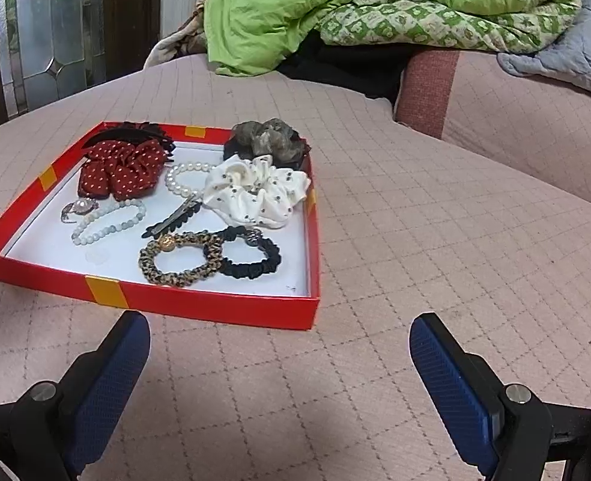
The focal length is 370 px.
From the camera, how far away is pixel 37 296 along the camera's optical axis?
22.6 centimetres

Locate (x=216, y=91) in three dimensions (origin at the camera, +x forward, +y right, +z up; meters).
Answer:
(0.623, -0.142, 0.268)

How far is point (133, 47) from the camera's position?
1.006m

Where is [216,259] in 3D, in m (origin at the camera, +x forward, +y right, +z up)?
(0.271, -0.058, -0.014)

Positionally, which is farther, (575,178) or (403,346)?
(575,178)

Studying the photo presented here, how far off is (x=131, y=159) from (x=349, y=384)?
0.931 feet

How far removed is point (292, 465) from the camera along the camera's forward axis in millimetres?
174

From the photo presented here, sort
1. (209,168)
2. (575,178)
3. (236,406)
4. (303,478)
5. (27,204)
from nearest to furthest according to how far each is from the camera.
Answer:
(303,478), (236,406), (27,204), (209,168), (575,178)

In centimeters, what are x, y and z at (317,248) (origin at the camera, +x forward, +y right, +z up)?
(28.0, 1.7, -0.6)

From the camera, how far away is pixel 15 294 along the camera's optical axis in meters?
0.222

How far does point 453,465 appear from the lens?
17.7cm

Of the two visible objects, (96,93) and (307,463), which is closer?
(307,463)

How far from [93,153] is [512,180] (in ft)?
1.957

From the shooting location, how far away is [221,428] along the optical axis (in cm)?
18.6

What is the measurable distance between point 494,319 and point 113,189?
367 mm

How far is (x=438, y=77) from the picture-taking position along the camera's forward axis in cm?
61.3

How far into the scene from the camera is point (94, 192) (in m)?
0.308

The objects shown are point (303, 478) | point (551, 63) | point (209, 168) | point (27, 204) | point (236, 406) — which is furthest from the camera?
point (551, 63)

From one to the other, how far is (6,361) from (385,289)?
0.294 meters

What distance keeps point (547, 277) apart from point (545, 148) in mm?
358

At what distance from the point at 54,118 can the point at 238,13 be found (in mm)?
420

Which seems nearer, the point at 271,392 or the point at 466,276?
the point at 271,392

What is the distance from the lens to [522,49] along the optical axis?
1.750ft
